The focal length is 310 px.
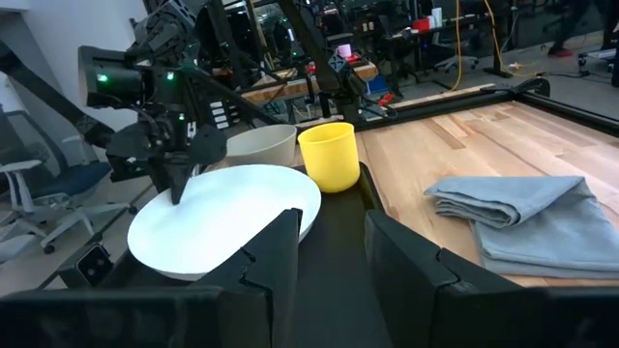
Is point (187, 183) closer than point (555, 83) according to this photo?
Yes

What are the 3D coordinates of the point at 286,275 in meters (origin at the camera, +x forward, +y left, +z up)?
(0.074, 0.005, -0.023)

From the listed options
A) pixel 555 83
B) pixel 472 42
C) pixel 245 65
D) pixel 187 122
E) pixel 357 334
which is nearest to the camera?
pixel 357 334

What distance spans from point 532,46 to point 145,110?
5.54 metres

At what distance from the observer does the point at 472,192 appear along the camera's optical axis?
35.9 cm

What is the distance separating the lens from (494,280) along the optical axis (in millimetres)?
63

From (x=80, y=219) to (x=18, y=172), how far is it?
2.637 feet

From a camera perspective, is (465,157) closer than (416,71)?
Yes

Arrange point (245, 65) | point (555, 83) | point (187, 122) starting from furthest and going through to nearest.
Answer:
point (555, 83)
point (245, 65)
point (187, 122)

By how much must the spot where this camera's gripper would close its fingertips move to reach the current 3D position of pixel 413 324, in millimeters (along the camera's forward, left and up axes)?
(-37, -13, -16)

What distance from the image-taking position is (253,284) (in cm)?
5.9

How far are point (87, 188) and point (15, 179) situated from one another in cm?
46.8

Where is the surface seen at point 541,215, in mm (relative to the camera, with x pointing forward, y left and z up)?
(331, -244, -42)

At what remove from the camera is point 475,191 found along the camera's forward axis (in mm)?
359

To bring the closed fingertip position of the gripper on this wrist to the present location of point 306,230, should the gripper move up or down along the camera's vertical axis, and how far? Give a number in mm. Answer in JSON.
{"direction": "down", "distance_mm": 48}

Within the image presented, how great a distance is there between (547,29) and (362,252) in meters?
5.60

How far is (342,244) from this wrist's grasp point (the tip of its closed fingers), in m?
0.28

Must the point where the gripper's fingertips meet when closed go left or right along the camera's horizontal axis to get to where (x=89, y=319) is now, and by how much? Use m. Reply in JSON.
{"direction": "left", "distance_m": 0.035}

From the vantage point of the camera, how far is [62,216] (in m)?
2.84

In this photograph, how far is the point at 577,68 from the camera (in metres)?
3.39

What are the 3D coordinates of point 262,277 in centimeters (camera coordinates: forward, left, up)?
(6.2, 0.9, -2.0)

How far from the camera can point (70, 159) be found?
2873 mm

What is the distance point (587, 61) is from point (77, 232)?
5.33 m

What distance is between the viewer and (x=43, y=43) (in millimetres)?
3515

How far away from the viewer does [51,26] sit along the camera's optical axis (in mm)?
3455

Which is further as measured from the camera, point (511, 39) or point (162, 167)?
point (511, 39)

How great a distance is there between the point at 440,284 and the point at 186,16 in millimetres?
490
